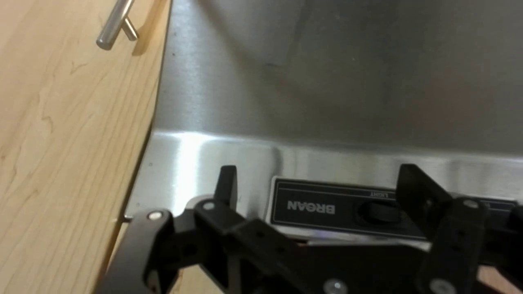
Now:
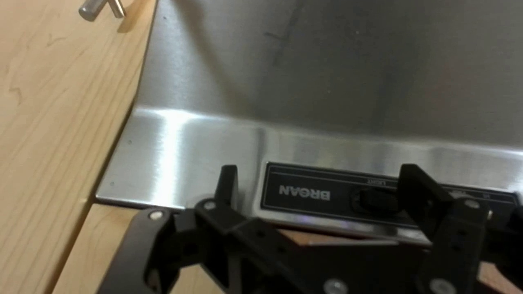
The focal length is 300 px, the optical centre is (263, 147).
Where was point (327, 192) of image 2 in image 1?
[332, 206]
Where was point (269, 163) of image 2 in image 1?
[277, 179]
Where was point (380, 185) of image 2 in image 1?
[382, 197]
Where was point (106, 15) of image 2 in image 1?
[120, 40]
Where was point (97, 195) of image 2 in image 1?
[126, 215]
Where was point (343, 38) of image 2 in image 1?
[341, 64]
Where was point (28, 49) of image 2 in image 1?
[54, 77]
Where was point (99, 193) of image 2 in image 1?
[128, 213]
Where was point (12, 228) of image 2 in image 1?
[56, 247]
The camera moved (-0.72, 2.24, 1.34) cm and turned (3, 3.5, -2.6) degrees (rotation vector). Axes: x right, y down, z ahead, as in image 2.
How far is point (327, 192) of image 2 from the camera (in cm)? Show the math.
Match in image 1: (332, 206)
Lens distortion: small
With the camera's turn undone = (332, 206) rotated by (-3, -3.5, 2.6) degrees = (311, 224)
Shift in y = 224 − 192 = 32 px
Pixels from centre = 224 − 147 = 77 px
Depth = (focal length × move down − pixels from centre × move ahead) ÷ shift = (300 × 2.24 − 77 × 1.34) ÷ 32 = (672 − 103.18) ÷ 32 = 568.82 ÷ 32 = 17.8 cm
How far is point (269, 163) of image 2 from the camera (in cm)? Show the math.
Match in image 1: (277, 179)
Lens distortion: small
With the camera's turn undone = (277, 179) rotated by (-3, -3.5, 2.6) degrees = (257, 195)
Shift in y = 195 − 163 = 32 px
Pixels from centre = 195 − 147 = 48 px
Depth = (focal length × move down − pixels from centre × move ahead) ÷ shift = (300 × 2.24 − 48 × 1.34) ÷ 32 = (672 − 64.32) ÷ 32 = 607.68 ÷ 32 = 19.0 cm
